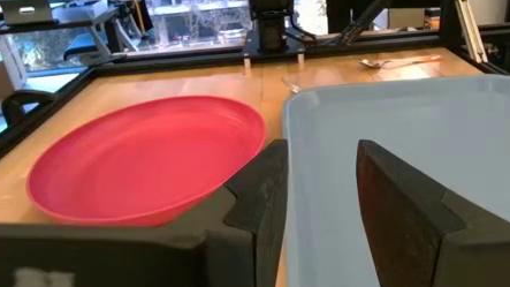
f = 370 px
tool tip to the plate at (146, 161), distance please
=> 38.1 cm.
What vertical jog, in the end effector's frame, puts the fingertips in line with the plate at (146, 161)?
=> Down: 17.5 cm.
